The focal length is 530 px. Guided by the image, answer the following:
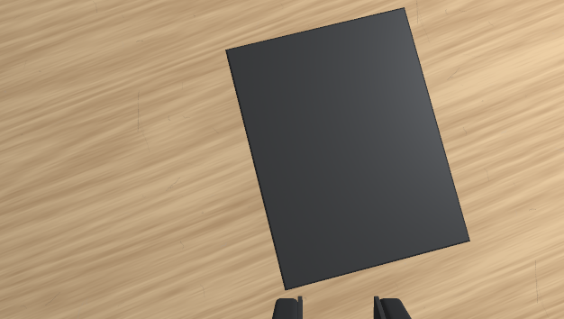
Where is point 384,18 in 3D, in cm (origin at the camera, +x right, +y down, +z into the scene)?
(4.5, -6.2, 23.4)

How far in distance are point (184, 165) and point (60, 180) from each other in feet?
0.21

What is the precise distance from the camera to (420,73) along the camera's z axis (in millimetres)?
232

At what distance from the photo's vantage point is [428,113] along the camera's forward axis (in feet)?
0.76

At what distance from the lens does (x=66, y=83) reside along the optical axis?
289 mm

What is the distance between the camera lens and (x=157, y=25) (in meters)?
0.29

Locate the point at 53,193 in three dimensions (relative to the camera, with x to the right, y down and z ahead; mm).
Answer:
(-119, 18, 284)

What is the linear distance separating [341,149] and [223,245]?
0.298ft

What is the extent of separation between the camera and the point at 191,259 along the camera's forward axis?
28.0 centimetres

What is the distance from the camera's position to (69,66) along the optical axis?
0.29 metres

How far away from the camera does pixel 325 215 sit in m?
0.23

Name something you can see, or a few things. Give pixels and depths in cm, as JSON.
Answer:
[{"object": "box", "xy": [346, 148], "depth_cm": 22.9}]

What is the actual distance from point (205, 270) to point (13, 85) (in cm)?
14.2

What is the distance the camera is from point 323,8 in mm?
292
